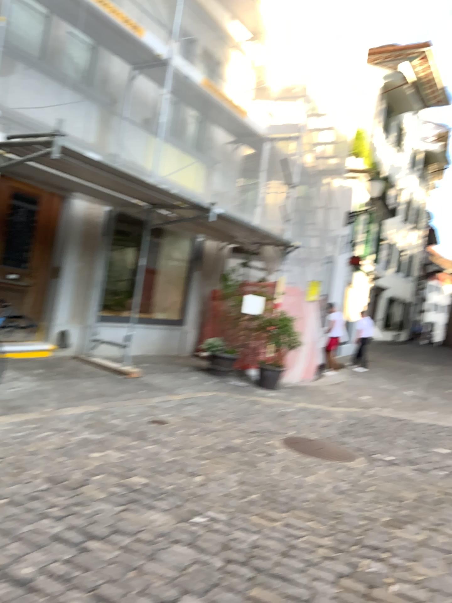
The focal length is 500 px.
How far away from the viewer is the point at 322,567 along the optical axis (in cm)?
255

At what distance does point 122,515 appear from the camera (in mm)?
2805

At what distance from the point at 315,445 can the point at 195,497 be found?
71.8 inches

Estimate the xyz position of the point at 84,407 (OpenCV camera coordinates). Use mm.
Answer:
(-1370, 1098, 4902)

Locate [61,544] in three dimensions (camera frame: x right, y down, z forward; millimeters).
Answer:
(-796, 1210, 2441)

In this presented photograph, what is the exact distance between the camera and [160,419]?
16.1 ft

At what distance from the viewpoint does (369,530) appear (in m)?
3.04

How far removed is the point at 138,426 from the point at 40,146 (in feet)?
8.71

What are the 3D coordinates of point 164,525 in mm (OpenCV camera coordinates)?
(-332, 1267, 2766)

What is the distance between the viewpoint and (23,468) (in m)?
3.29

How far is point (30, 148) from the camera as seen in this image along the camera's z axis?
4395 millimetres

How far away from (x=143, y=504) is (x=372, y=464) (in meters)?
2.19

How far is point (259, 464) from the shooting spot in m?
4.00

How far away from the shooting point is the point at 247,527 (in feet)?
9.43

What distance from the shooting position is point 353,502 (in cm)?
345
